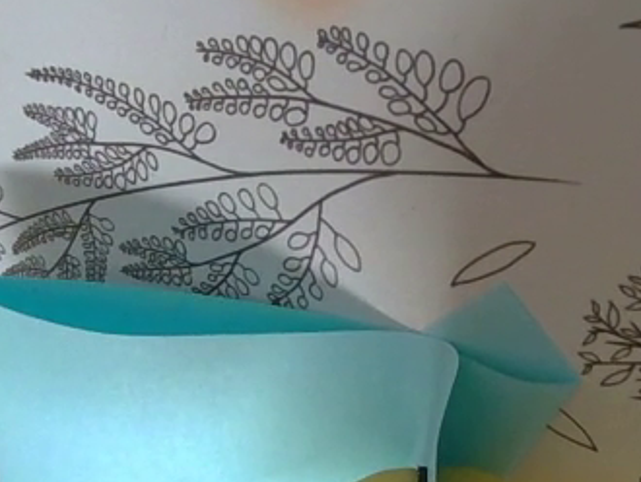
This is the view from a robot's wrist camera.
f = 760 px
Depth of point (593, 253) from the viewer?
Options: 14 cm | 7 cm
7 cm
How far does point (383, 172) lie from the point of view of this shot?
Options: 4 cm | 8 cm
8 cm
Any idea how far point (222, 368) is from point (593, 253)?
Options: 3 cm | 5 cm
5 cm
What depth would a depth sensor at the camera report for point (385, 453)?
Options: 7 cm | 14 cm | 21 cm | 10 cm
10 cm
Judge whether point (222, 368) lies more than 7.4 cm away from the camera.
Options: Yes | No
Yes
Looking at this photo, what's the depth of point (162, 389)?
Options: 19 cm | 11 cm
11 cm
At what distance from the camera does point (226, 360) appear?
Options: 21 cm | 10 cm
10 cm
